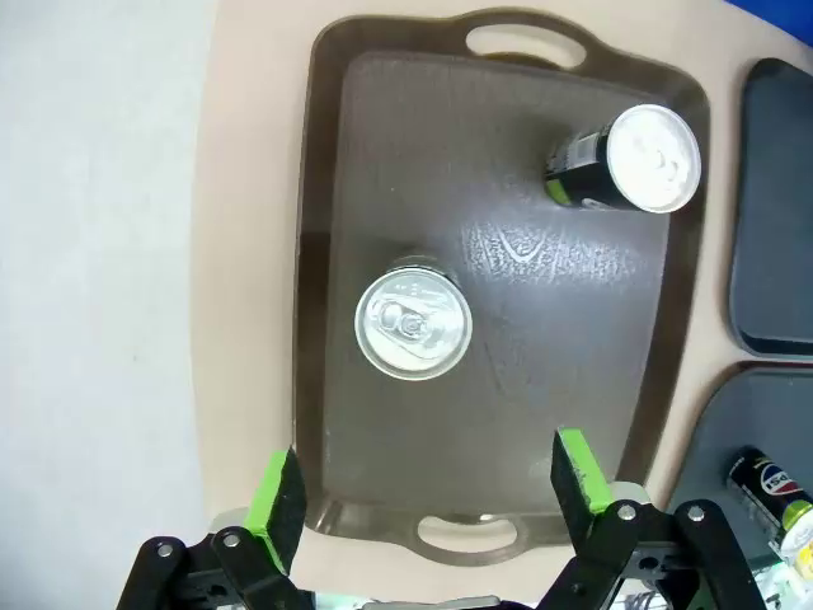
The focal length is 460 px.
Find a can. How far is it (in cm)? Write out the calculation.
Location: (413, 314)
Edges: (376, 281), (452, 366)
Size in pixels = sqrt((452 - 376)**2 + (366 - 281)**2) = 114 px
Real size ~ 5.3 cm
Depth = focal length * real size / size in pixels = 460 * 5.3 / 114 = 21.4 cm
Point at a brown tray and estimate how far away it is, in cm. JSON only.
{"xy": [430, 136], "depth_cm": 30.2}
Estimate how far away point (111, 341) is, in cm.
35.1
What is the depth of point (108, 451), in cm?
38.5
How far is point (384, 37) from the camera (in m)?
0.277
